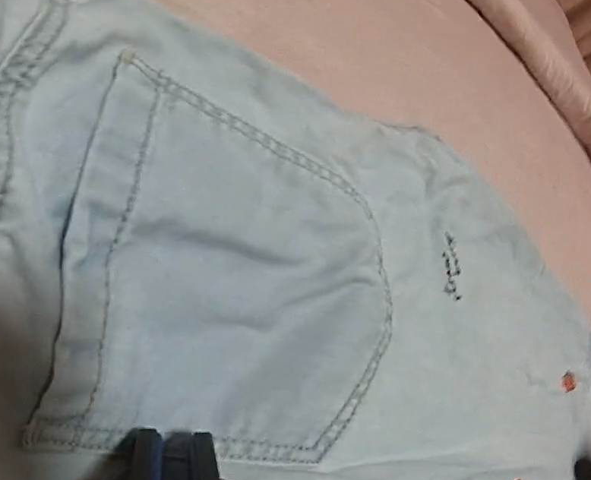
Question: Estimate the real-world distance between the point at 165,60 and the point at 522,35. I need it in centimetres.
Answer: 69.6 centimetres

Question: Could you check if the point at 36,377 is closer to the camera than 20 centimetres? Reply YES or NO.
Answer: YES

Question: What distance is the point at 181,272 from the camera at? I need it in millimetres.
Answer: 127 millimetres

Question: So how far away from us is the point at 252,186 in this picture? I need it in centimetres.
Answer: 15.4 centimetres

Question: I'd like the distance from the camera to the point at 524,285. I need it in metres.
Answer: 0.285 metres

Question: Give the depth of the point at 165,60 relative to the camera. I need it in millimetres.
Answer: 161 millimetres

